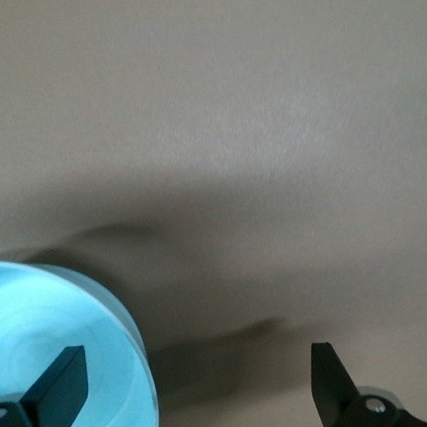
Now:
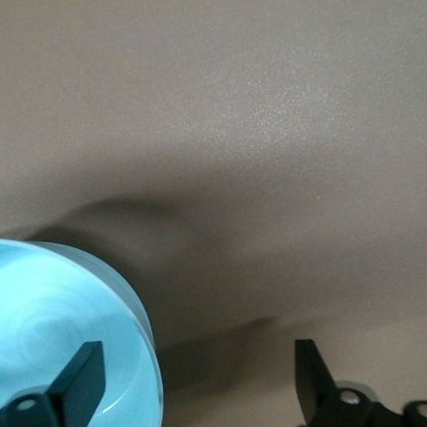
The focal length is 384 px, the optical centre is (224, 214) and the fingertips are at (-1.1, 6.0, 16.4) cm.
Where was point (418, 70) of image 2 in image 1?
[408, 120]
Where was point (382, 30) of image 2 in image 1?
[377, 81]
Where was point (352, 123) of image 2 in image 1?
[347, 164]
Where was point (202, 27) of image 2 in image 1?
[210, 67]
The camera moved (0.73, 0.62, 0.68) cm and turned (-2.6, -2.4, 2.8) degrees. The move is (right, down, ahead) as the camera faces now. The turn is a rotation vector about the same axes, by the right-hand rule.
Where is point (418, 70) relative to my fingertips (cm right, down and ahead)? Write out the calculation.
In image 1: (408, 120)
Lens distortion: small
With the camera's turn undone = (408, 120) rotated by (2.6, 2.4, -2.8) degrees = (425, 89)
Parallax in y = 89 - 70 = 19 px
Pixels from centre = 89 - 214 = -125 px
Depth = (focal length × move down - pixels from centre × move ahead) / parallax = (384 × 0.62 - (-125) × 0.68) / 19 = (238.08 - (-85)) / 19 = 323.08 / 19 = 17.0 cm
Right of the camera = (x - centre x) × depth / focal length = (418 - 224) × 17.0 / 384 = 8.6 cm
Down from the camera = (y - centre y) × depth / focal length = (70 - 214) × 17.0 / 384 = -6.4 cm
Offset = (right, down, depth) - fingertips = (8.6, -6.4, 17.0) - (-1.1, 6.0, 16.4) = (9.7, -12.4, 0.6) cm
Between the fingers? no
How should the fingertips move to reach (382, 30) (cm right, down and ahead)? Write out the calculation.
In image 1: (377, 81)
Lens distortion: small
With the camera's turn undone = (377, 81) rotated by (2.6, 2.4, -2.8) degrees = (391, 51)
Parallax in y = 51 - 30 = 21 px
Pixels from centre = 51 - 214 = -163 px
Depth = (focal length × move down - pixels from centre × move ahead) / parallax = (384 × 0.62 - (-163) × 0.68) / 21 = (238.08 - (-110.84)) / 21 = 348.92 / 21 = 16.6 cm
Right of the camera ≈ 6.9 cm
Down from the camera ≈ -8.1 cm
Offset = (right, down, depth) - fingertips = (6.9, -8.1, 16.6) - (-1.1, 6.0, 16.4) = (8.0, -14.1, 0.2) cm
Between the fingers? no
